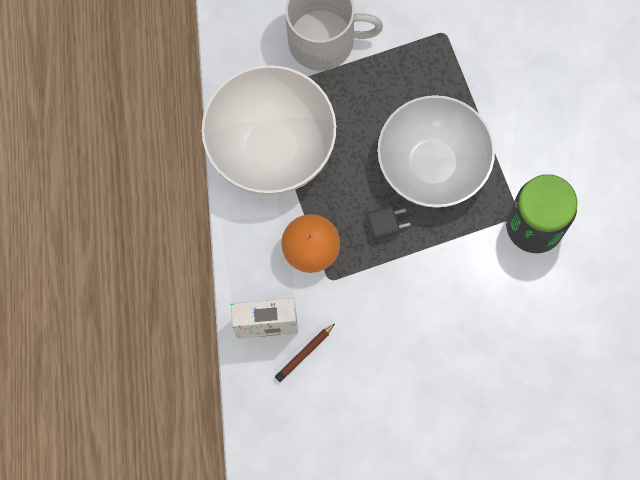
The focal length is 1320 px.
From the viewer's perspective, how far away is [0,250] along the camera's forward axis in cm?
246.8

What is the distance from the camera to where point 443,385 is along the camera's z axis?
1612 millimetres

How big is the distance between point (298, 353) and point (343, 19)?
44.7 cm

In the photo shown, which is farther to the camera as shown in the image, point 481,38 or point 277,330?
point 481,38

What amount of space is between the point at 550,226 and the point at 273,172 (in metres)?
0.363

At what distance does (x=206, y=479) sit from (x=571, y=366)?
94.2cm

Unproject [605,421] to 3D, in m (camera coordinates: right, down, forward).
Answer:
(0.347, 0.221, 1.599)

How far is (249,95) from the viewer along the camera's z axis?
167.9 cm

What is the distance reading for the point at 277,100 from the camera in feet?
5.538

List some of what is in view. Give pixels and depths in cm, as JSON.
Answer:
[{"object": "box", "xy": [264, 318], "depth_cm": 155.2}]

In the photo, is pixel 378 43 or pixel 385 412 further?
pixel 378 43

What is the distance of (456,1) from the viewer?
1738 millimetres

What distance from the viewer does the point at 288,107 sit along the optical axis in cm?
168.9

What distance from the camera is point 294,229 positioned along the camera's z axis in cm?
160.0

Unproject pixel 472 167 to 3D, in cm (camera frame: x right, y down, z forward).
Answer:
(19.3, -9.2, 166.7)

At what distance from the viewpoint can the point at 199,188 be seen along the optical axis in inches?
98.17

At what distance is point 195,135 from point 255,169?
34.00 inches
